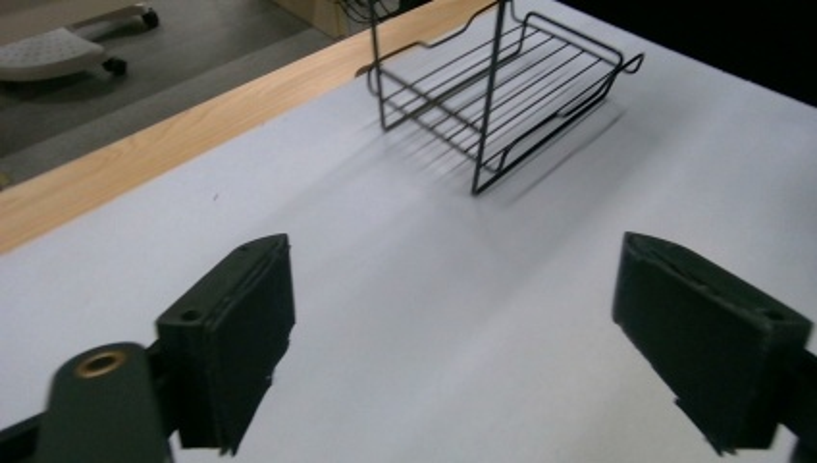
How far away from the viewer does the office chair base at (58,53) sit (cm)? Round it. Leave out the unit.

137

